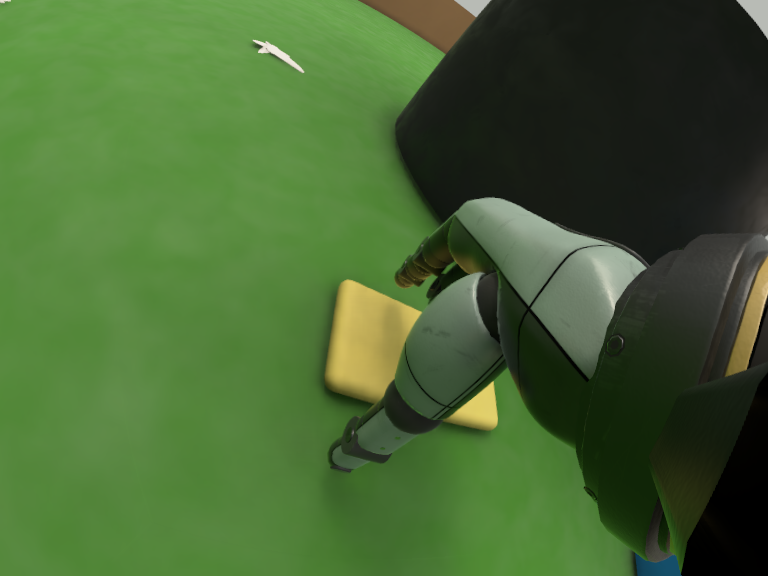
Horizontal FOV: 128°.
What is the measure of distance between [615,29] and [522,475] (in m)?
0.390

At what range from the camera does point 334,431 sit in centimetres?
17.6

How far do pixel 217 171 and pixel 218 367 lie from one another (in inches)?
5.94

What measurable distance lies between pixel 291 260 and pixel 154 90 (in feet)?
0.724

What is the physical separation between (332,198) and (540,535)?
335 mm

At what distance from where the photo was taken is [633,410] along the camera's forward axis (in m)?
0.037

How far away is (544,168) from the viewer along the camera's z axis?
28.1 centimetres

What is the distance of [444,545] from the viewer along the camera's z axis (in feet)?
0.548

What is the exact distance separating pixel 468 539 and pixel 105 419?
0.712 feet

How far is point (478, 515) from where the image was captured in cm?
19.2

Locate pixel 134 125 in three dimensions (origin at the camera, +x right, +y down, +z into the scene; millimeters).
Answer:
(-196, -127, 200)

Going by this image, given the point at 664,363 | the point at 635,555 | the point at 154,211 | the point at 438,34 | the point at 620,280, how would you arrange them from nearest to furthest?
1. the point at 664,363
2. the point at 620,280
3. the point at 154,211
4. the point at 635,555
5. the point at 438,34

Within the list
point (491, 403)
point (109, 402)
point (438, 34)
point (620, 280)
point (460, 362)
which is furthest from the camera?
point (438, 34)

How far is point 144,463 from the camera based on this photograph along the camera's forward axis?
0.365 feet

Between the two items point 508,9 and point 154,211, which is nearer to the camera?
point 154,211

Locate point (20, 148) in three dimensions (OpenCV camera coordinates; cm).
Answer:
(-25.0, -9.6, 12.7)

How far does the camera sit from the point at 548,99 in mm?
257

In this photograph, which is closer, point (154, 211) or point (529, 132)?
point (154, 211)

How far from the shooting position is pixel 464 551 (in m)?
0.170

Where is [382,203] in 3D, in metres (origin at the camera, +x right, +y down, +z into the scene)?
(-0.001, -0.082, 0.330)

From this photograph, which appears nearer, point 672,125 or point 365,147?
point 672,125

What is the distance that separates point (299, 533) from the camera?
133mm

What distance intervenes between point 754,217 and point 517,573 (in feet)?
1.319
